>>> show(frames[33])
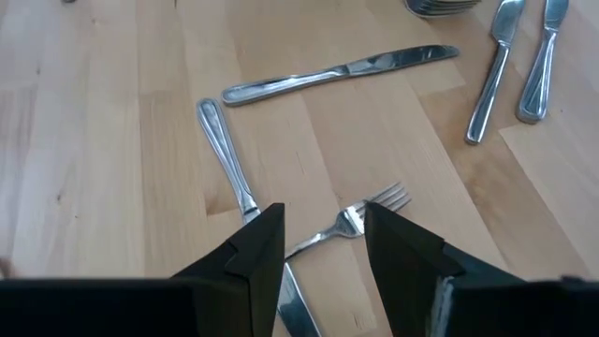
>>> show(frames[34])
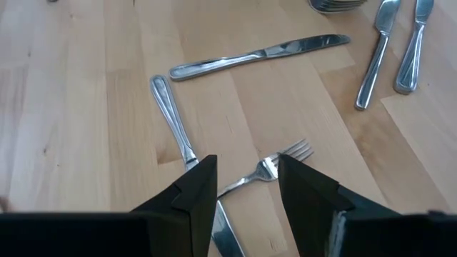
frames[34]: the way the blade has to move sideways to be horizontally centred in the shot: left.
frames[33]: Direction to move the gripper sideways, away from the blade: left.
